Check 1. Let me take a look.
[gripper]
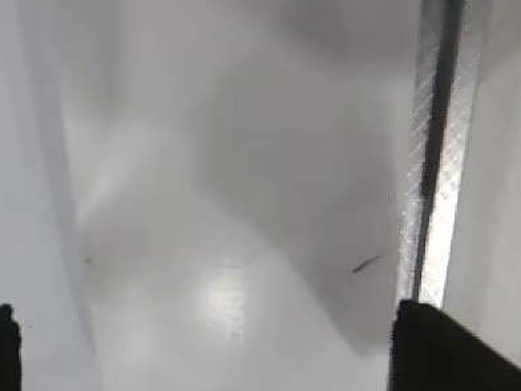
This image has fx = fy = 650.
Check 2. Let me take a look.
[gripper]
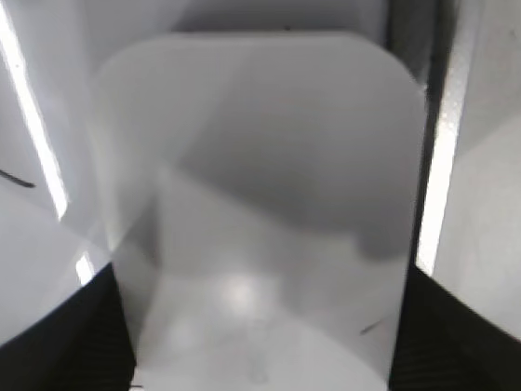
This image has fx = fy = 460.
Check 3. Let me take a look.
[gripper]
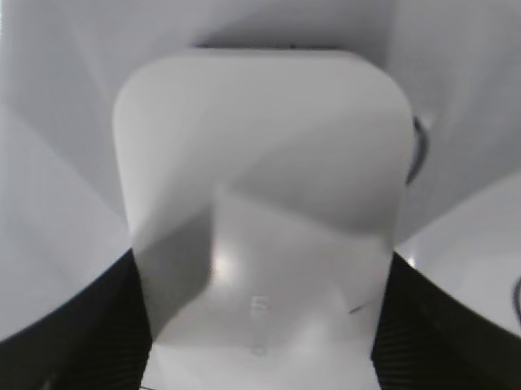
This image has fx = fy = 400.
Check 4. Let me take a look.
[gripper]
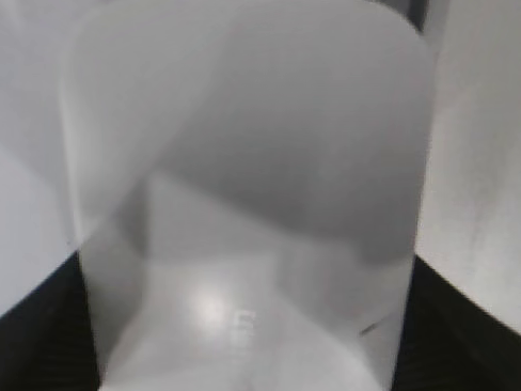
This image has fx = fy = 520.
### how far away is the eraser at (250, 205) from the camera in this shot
Maybe 9.1 centimetres.

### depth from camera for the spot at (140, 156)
Depth: 8.8 centimetres.

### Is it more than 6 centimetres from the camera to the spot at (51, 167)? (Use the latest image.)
Yes.

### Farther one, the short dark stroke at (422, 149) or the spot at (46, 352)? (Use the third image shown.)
The short dark stroke at (422, 149), it's more distant.

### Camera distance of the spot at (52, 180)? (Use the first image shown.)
That's 15.5 centimetres.

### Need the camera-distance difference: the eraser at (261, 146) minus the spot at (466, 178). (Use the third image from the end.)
-4.3 centimetres, approximately.

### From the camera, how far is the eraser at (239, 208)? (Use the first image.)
About 12.1 centimetres.

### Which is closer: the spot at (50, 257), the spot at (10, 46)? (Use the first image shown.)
The spot at (10, 46) is in front.

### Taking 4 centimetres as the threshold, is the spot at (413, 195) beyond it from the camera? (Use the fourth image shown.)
Yes.

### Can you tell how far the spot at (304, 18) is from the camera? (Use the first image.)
It's about 10.9 centimetres away.

